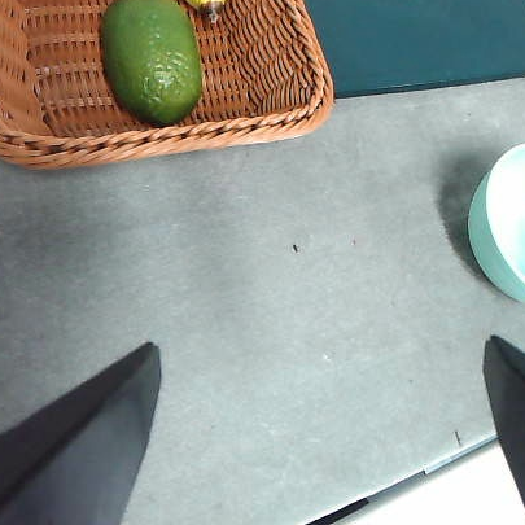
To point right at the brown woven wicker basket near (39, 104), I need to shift 17 centimetres left and 1 centimetre up.
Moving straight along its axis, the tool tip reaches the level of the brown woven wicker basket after 24 centimetres.
